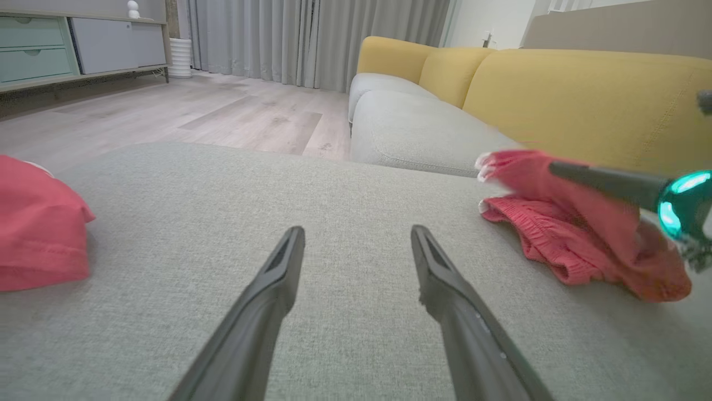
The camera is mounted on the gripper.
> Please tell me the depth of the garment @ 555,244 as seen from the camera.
Approximately 0.24 m.
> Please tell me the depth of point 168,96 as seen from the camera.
Approximately 2.04 m.
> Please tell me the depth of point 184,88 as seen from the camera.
Approximately 2.35 m.
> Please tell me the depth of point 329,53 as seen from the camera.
Approximately 3.28 m.
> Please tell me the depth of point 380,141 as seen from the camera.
Approximately 0.70 m.
